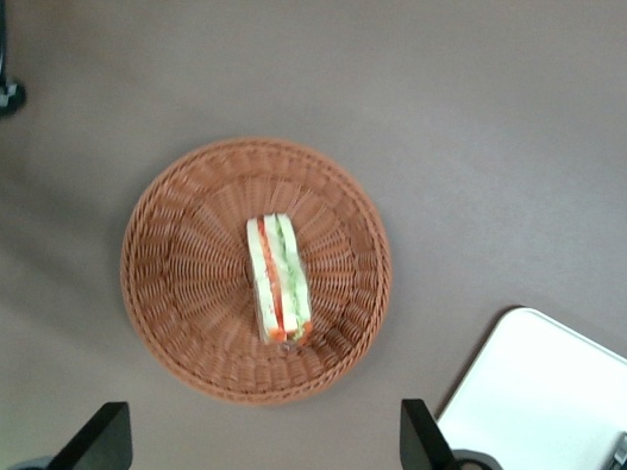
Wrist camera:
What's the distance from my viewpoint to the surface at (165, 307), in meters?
0.536
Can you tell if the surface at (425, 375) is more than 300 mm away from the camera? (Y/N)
Y
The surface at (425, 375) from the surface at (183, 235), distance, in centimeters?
33.9
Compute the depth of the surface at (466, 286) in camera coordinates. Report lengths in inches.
21.7
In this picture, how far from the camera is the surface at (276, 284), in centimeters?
45.8
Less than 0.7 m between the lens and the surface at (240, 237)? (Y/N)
Y
